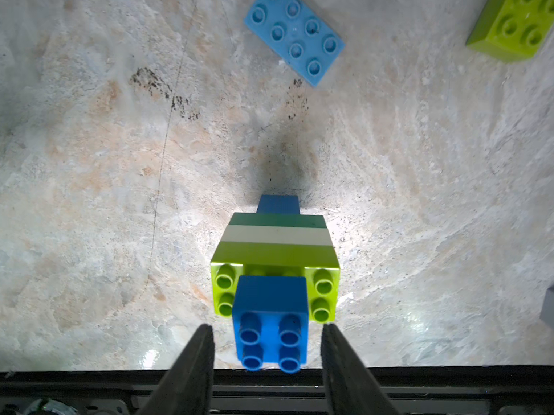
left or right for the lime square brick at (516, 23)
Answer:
I'd say right.
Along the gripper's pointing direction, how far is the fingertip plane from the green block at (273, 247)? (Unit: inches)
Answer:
I'd say 1.7 in.
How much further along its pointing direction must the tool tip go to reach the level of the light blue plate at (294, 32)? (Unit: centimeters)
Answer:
Estimated 13.0 cm.
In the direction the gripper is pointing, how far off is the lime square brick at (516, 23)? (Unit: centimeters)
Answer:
Roughly 11.2 cm.
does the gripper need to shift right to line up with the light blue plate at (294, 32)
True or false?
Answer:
True
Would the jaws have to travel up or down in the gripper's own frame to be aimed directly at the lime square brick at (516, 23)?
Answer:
Go up.
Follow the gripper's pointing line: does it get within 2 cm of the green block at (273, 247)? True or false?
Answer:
True
